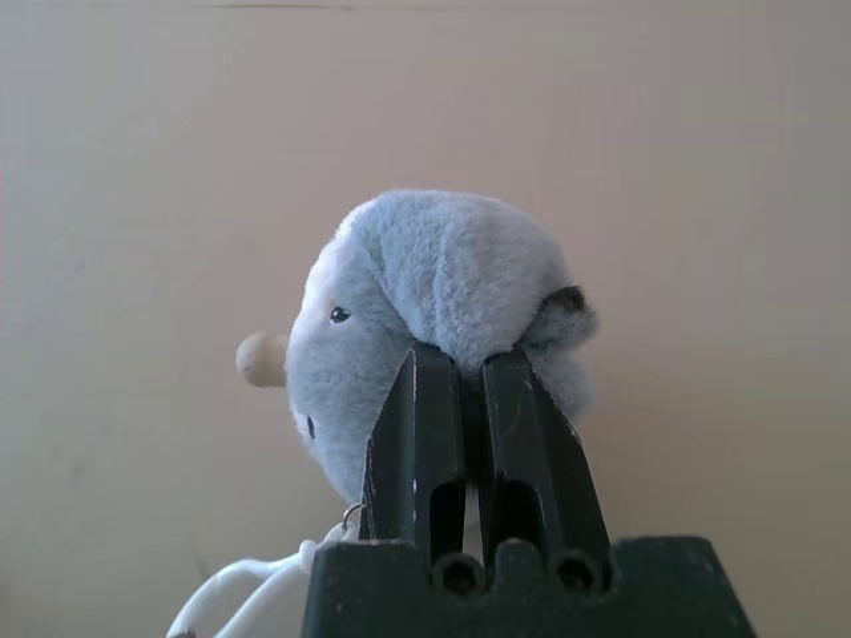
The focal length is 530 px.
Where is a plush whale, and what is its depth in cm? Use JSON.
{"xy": [427, 291], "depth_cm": 11.1}
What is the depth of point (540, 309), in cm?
11.7
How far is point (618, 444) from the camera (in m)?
0.156
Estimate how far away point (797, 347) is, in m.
0.167
